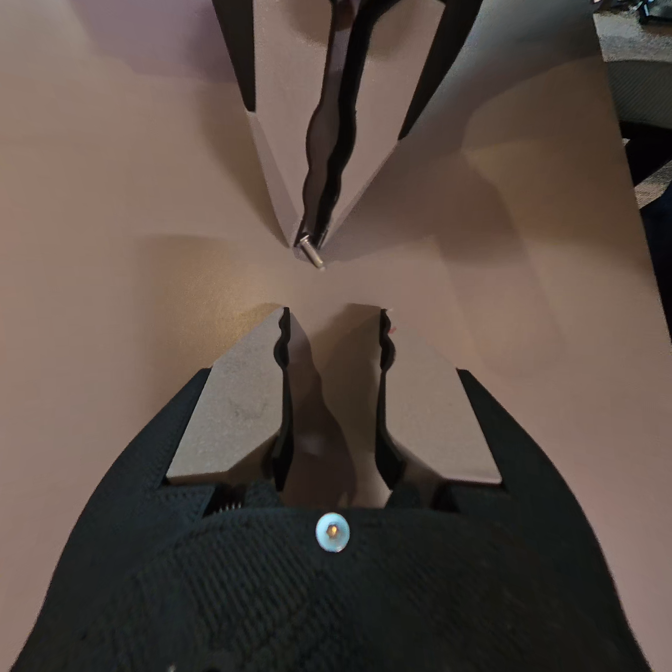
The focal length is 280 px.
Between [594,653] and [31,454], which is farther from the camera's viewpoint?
[31,454]

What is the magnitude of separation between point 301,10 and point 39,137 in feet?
0.666

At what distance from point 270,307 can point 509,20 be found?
11.49 inches

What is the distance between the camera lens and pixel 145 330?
0.152m

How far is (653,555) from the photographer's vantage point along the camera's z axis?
0.132 metres

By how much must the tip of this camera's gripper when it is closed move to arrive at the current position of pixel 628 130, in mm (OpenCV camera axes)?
(304, -200, 141)

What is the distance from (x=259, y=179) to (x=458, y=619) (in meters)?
0.206

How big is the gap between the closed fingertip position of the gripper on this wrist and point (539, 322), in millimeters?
115

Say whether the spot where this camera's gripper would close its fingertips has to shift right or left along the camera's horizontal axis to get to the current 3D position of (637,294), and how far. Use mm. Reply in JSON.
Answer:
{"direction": "right", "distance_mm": 176}

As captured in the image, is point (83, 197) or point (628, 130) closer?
point (83, 197)

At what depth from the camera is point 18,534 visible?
0.127 meters

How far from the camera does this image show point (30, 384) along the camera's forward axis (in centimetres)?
14.3

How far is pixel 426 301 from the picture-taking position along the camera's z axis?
0.161 metres

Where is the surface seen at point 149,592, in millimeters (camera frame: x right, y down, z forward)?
(-28, 39, 43)

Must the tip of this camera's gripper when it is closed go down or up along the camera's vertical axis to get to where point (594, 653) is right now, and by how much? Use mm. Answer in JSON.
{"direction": "down", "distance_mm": 58}

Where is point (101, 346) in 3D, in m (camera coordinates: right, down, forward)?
(-0.124, 0.005, 0.149)

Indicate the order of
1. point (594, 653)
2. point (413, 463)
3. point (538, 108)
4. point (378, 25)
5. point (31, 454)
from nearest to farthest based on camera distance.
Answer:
point (594, 653) < point (413, 463) < point (378, 25) < point (31, 454) < point (538, 108)

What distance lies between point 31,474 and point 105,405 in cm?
4.2

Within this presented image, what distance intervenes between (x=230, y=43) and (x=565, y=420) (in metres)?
0.211

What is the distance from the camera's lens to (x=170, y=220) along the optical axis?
16.9 cm

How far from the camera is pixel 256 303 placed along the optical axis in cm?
15.8

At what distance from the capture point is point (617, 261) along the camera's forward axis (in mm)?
169

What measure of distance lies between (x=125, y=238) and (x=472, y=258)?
8.05 inches

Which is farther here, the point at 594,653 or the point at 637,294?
the point at 637,294

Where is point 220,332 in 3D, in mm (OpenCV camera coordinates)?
(-63, -2, 153)

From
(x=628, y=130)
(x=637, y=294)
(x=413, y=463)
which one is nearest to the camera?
(x=413, y=463)

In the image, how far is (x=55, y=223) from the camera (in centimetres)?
16.6
